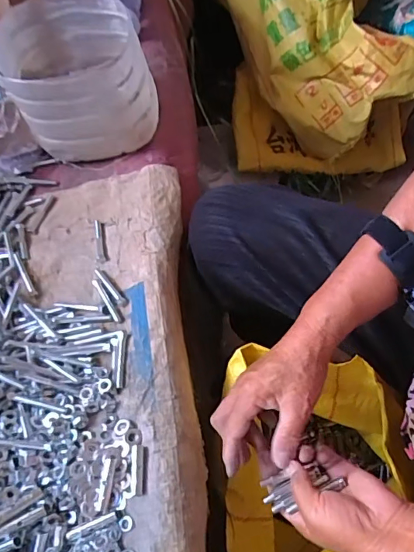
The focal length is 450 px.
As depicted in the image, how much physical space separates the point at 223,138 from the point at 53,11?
520mm

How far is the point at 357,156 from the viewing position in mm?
967

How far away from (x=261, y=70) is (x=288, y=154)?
0.16 meters

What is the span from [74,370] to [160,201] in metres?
0.22

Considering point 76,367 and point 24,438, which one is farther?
point 76,367

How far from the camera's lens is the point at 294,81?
90.7 cm

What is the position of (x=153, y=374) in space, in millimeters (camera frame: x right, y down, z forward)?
(-49, 98, 447)

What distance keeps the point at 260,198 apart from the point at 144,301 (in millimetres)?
166

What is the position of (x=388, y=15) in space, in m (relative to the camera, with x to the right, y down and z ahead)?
(0.365, -0.513, 0.908)

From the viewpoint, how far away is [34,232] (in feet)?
1.92

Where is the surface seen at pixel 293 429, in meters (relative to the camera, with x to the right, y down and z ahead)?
(0.074, 0.131, 0.365)

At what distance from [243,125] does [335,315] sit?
69.1cm

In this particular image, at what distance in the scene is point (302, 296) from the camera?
476 millimetres

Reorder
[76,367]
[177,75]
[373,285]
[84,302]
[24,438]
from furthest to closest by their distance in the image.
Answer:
1. [177,75]
2. [84,302]
3. [76,367]
4. [24,438]
5. [373,285]

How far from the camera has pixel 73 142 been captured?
1.913 ft

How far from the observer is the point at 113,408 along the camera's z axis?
44.4cm

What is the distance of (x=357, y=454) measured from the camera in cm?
60.8

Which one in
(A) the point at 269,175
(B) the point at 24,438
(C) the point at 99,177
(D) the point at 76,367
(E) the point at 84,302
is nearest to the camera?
(B) the point at 24,438

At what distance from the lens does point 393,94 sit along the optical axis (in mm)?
810

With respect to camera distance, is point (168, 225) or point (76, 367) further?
point (168, 225)

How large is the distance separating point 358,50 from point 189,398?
2.242 feet

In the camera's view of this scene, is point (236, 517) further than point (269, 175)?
No

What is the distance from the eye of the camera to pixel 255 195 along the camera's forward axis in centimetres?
49.9
